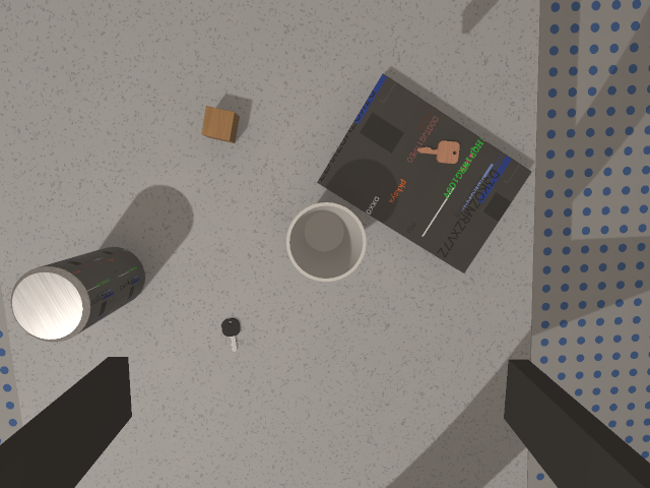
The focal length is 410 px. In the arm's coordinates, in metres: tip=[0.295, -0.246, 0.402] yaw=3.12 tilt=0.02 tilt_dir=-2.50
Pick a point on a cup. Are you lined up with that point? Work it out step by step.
Cup: at (326, 242)
Where the gripper would land: (316, 239)
Error right in the image ≈ 0.012 m
Error up in the image ≈ -0.004 m
Image right, in the arm's axes = (cos(yaw), sin(yaw)) = (cos(3.12), sin(3.12)) = (-1.000, 0.022)
Image up, in the arm's axes = (-sin(yaw), cos(yaw)) = (-0.022, -1.000)
Move = error right * image right + error up * image up = 0.012 * (-1.000, 0.022) + (-0.004) * (-0.022, -1.000) = (-0.012, 0.004) m
Goal = tip + move = (0.295, -0.246) + (-0.012, 0.004) = (0.283, -0.242) m
Length of the move = sqrt((-0.012)^2 + 0.004^2) = 0.013 m
Lined up (within 0.02 m)? 0.013 < 0.02, so yes
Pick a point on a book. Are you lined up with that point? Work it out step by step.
Book: at (417, 180)
Where the gripper would land: (316, 239)
Error right in the image ≈ 0.108 m
Error up in the image ≈ 0.066 m
Image right, in the arm's axes = (cos(yaw), sin(yaw)) = (cos(3.12), sin(3.12)) = (-1.000, 0.022)
Image up, in the arm's axes = (-sin(yaw), cos(yaw)) = (-0.022, -1.000)
Move = error right * image right + error up * image up = 0.108 * (-1.000, 0.022) + 0.066 * (-0.022, -1.000) = (-0.109, -0.064) m
Goal = tip + move = (0.295, -0.246) + (-0.109, -0.064) = (0.186, -0.310) m
Length of the move = sqrt((-0.109)^2 + (-0.064)^2) = 0.126 m
Lined up (within 0.02 m)? 0.126 >= 0.02, so no
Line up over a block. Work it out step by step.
Block: at (220, 124)
Where the gripper would land: (316, 239)
Error right in the image ≈ -0.098 m
Error up in the image ≈ 0.120 m
Image right, in the arm's axes = (cos(yaw), sin(yaw)) = (cos(3.12), sin(3.12)) = (-1.000, 0.022)
Image up, in the arm's axes = (-sin(yaw), cos(yaw)) = (-0.022, -1.000)
Move = error right * image right + error up * image up = -0.098 * (-1.000, 0.022) + 0.120 * (-0.022, -1.000) = (0.095, -0.122) m
Goal = tip + move = (0.295, -0.246) + (0.095, -0.122) = (0.390, -0.368) m
Length of the move = sqrt(0.095^2 + (-0.122)^2) = 0.155 m
Lined up before moving (within 0.02 m)? 0.155 >= 0.02, so no
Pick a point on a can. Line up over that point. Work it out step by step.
Can: at (75, 293)
Where the gripper would land: (316, 239)
Error right in the image ≈ -0.200 m
Error up in the image ≈ -0.031 m
Image right, in the arm's axes = (cos(yaw), sin(yaw)) = (cos(3.12), sin(3.12)) = (-1.000, 0.022)
Image up, in the arm's axes = (-sin(yaw), cos(yaw)) = (-0.022, -1.000)
Move = error right * image right + error up * image up = -0.200 * (-1.000, 0.022) + (-0.031) * (-0.022, -1.000) = (0.201, 0.027) m
Goal = tip + move = (0.295, -0.246) + (0.201, 0.027) = (0.496, -0.219) m
Length of the move = sqrt(0.201^2 + 0.027^2) = 0.203 m
Lined up before moving (within 0.02 m)? 0.203 >= 0.02, so no
